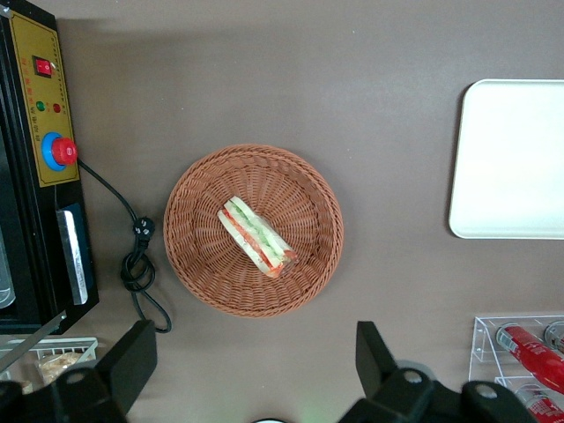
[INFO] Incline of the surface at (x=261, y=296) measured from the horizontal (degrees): 49
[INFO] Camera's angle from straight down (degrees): 12
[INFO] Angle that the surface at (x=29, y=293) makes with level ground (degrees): 2
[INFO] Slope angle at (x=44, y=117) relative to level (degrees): 88
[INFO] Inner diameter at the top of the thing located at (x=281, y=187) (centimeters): 27.5
